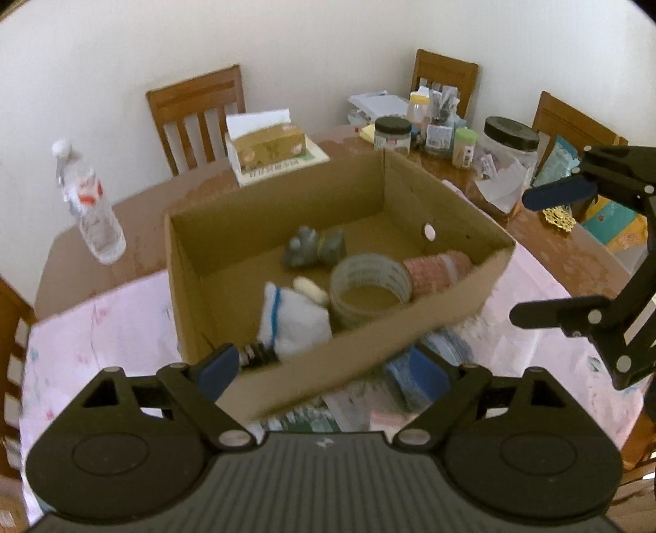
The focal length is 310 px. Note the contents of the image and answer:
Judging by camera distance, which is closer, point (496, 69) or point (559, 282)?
point (559, 282)

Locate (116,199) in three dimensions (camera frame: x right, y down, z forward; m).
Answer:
(-0.906, -0.331, 1.076)

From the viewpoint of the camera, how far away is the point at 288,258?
0.353m

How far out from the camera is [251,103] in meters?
1.108

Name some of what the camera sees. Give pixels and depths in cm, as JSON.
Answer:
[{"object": "pale pink cloth", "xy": [102, 328], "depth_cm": 31.3}, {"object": "wooden table", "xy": [135, 213], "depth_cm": 49.8}, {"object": "open cardboard box", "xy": [451, 303], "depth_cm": 23.6}, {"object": "pink patterned roll", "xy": [436, 269], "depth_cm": 30.2}, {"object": "grey figurine", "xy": [313, 245], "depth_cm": 34.6}]

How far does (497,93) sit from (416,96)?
68.1 cm

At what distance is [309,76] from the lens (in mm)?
1123

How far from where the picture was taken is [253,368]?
234 millimetres

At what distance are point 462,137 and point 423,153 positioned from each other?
0.338ft

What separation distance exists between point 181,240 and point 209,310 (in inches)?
3.42

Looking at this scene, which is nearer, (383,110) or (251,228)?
(251,228)

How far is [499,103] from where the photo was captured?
95.8 cm

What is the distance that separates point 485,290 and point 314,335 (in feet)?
0.553

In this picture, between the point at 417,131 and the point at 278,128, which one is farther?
the point at 417,131

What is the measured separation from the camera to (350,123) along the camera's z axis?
4.202ft

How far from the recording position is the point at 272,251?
39.4cm

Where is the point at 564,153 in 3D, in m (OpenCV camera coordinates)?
(0.739, -0.378, 0.666)

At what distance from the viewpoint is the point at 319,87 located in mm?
1179
